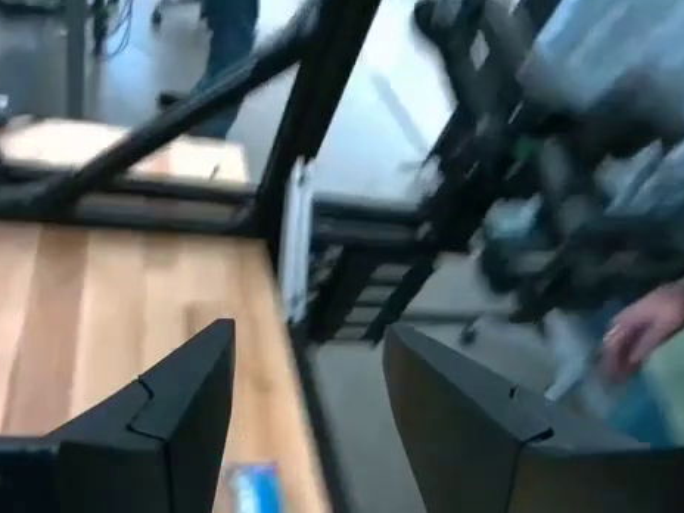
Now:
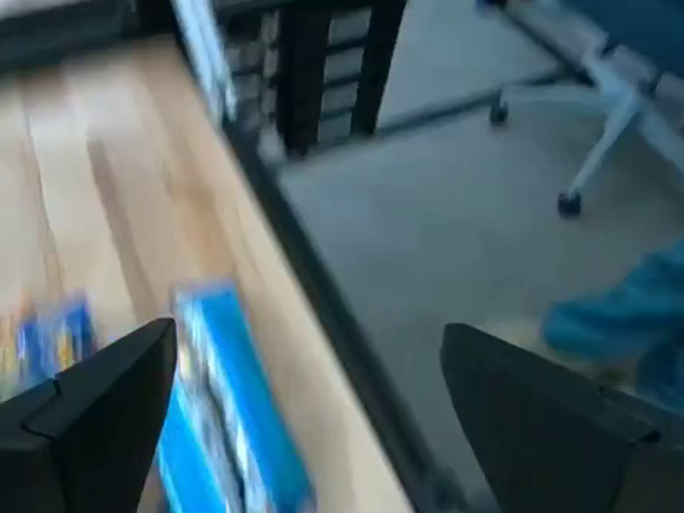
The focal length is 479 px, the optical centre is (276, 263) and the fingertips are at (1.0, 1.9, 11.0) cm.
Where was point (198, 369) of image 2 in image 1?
out of view
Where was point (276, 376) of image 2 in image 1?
out of view
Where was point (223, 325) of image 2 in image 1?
[263, 498]
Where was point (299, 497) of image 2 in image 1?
out of view
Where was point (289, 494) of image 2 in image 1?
out of view
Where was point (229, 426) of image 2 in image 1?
out of view
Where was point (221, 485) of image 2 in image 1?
out of view
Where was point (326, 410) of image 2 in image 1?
out of view
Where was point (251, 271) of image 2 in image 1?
[289, 460]
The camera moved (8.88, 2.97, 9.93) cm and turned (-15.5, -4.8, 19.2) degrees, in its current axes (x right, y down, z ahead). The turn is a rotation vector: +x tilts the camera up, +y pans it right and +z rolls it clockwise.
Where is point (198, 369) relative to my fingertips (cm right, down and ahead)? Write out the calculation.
Match in image 1: out of view, so can't triangulate
Depth by eye: about 24.5 cm
Right of the camera = (x - centre x) * depth / focal length = (198 - 276) * 24.5 / 479 = -4.0 cm
Down from the camera = (y - centre y) * depth / focal length = (369 - 263) * 24.5 / 479 = 5.4 cm
Offset = (right, down, depth) - fingertips = (-4.0, 5.4, 24.5) - (1.0, 1.9, 11.0) = (-5.0, 3.5, 13.5) cm
Between the fingers? no
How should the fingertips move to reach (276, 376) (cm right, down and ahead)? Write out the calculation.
Match in image 1: out of view, so can't triangulate
Depth by eye: about 26.0 cm
Right of the camera = (x - centre x) * depth / focal length = (276 - 276) * 26.0 / 479 = 0.0 cm
Down from the camera = (y - centre y) * depth / focal length = (376 - 263) * 26.0 / 479 = 6.1 cm
Offset = (right, down, depth) - fingertips = (0.0, 6.1, 26.0) - (1.0, 1.9, 11.0) = (-1.0, 4.2, 15.0) cm
Between the fingers? no
